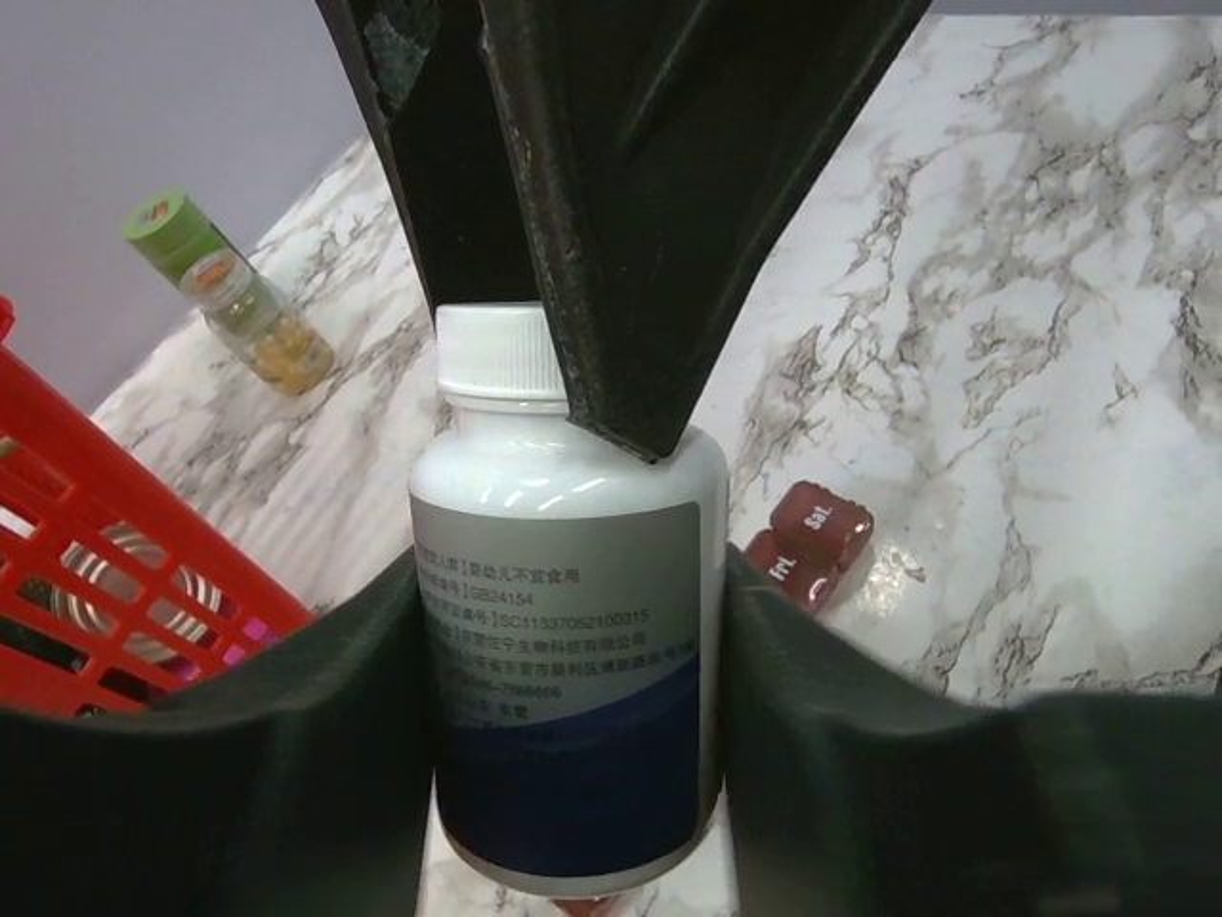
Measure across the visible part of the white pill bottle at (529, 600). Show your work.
Real size: about 4.3 cm
Opposite edges: (424, 600), (720, 600)
Apparent size = 720 - 424 = 296 px
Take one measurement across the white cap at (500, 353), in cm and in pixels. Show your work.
Real size: about 1.2 cm
Opposite edges: (499, 305), (502, 399)
Apparent size = sqrt((502 - 499)^2 + (399 - 305)^2) = 94 px
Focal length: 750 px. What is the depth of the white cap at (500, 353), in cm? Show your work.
Distance from the camera = focal length * real size / apparent size = 750 * 1.2 / 94 = 9.6 cm
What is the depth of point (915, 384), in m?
0.373
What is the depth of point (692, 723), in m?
0.109
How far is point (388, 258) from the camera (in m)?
0.570
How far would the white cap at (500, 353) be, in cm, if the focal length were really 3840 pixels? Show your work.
Distance from the camera = focal length * real size / apparent size = 3840 * 1.2 / 94 = 49.0 cm
